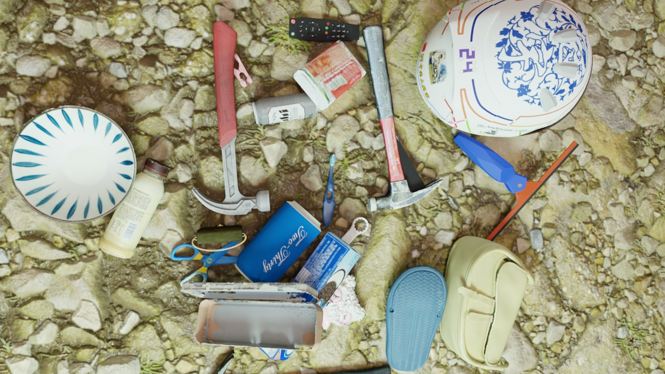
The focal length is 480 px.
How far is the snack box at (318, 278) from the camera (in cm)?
81.3
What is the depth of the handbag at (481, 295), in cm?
88.0
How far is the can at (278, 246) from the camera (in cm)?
80.7
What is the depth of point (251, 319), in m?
0.70
